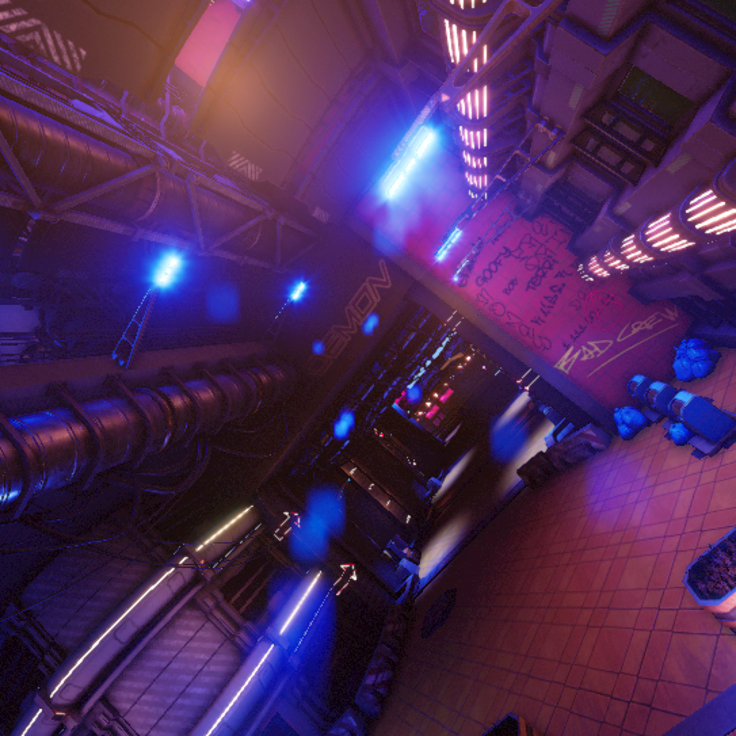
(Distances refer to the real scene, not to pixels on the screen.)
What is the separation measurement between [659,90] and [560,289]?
8814 mm

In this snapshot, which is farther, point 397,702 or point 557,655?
point 397,702

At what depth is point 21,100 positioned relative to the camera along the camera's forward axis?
27.9 ft

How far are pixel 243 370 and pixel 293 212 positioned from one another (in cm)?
814

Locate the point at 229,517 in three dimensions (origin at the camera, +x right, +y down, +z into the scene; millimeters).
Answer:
(-6533, 7016, 20279)

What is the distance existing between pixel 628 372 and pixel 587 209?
5.92m

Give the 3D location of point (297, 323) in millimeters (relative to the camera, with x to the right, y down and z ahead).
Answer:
(-3315, -2084, 20148)

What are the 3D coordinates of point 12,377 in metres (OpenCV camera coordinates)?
(-7.32, 0.20, 8.76)

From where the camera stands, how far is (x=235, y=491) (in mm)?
21774

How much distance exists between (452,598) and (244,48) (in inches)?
720

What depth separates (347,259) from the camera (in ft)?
63.0

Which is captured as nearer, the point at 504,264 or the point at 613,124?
the point at 613,124

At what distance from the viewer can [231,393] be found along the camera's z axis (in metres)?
14.7

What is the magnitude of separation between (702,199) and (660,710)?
309 inches

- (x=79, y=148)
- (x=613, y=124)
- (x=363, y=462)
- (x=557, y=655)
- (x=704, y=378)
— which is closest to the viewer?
(x=613, y=124)

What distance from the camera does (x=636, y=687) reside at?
755 centimetres

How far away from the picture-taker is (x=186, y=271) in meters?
19.1

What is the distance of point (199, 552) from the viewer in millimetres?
17538

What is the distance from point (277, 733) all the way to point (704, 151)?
66.9ft

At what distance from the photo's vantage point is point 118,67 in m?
6.48

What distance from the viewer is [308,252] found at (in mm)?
19780

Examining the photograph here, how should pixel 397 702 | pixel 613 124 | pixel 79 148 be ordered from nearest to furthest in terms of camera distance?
pixel 613 124, pixel 79 148, pixel 397 702
